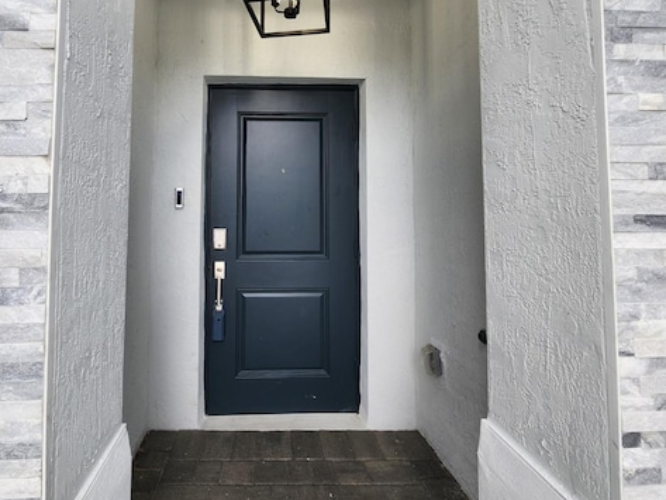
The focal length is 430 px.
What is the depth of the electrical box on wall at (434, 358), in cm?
199.1
